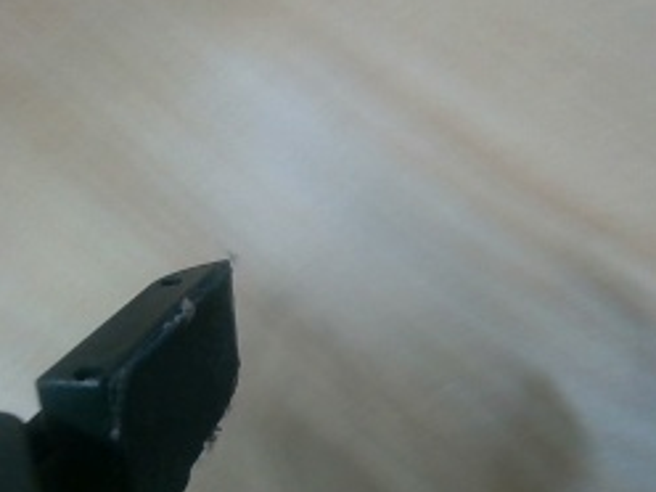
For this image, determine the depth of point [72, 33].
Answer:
15.6 centimetres
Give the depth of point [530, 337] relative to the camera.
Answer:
12.0 centimetres
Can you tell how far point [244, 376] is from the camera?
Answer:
11.7 centimetres
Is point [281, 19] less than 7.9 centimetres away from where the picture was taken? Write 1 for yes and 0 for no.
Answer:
0
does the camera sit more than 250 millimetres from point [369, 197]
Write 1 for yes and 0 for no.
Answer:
0
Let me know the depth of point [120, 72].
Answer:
15.1 centimetres
